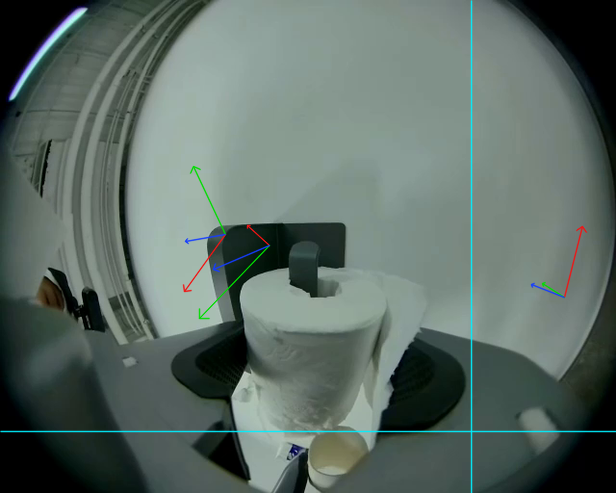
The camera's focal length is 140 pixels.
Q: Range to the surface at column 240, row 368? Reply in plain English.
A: 7.6 centimetres, roughly.
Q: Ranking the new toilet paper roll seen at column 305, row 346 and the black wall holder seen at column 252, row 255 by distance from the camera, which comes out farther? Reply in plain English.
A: The black wall holder.
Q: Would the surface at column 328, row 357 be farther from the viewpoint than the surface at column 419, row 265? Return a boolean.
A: false
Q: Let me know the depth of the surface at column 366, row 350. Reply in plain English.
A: I'd estimate 6.9 centimetres.
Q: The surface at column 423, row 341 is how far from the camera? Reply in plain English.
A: Looks like 5.8 centimetres.
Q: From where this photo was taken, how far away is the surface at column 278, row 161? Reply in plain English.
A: It's 14.1 centimetres away.
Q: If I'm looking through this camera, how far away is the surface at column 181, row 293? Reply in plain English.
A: 21.2 centimetres.
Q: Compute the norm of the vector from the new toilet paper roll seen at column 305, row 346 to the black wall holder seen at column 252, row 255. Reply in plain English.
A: Estimated: 8.9 centimetres.
